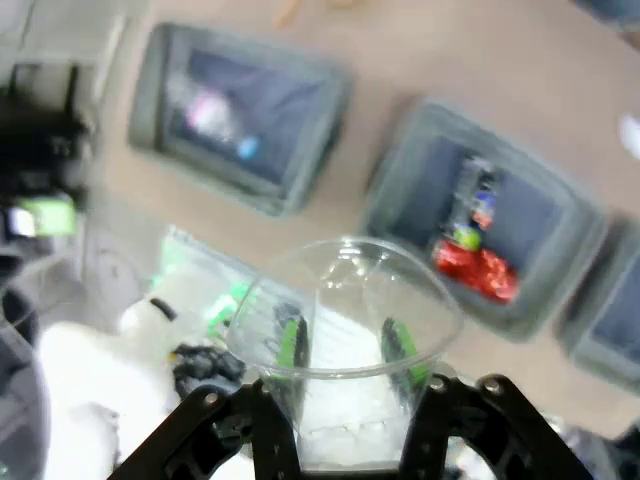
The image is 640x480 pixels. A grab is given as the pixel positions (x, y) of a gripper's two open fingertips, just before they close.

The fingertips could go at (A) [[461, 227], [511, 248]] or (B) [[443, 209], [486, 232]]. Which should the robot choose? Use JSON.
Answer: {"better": "B", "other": "finger_hits_object"}

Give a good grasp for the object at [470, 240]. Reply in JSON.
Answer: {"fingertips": [[441, 213], [488, 231]]}

